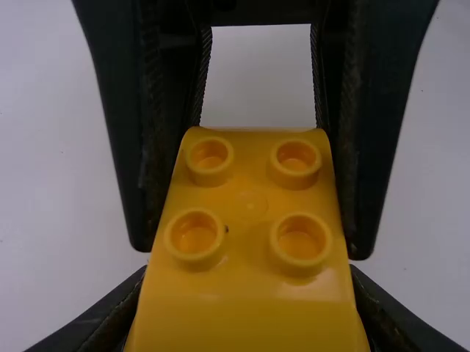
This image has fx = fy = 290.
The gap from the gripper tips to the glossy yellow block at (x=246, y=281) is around 0.044 m.
